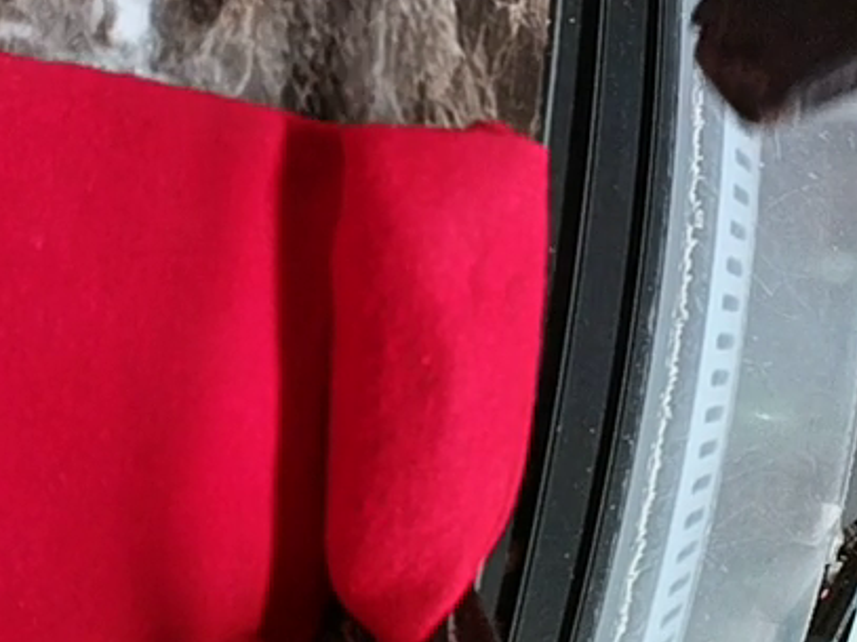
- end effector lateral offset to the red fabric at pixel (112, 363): left: 2.8 cm
